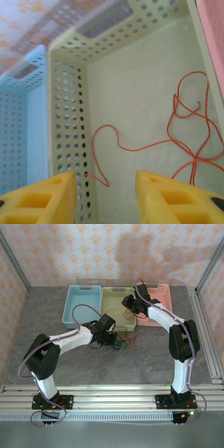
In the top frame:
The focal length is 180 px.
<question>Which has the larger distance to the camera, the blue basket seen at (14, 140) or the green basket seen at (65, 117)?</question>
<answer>The blue basket is further.</answer>
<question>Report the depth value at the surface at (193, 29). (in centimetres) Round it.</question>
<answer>Looks like 23 cm.</answer>
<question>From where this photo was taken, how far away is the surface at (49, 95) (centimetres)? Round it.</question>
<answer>Approximately 27 cm.</answer>
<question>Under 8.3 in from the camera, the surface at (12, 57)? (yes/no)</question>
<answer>no</answer>
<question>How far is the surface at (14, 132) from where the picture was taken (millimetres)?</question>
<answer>416 mm from the camera.</answer>
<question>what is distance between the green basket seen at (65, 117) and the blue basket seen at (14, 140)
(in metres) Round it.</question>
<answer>I'd say 0.21 m.</answer>
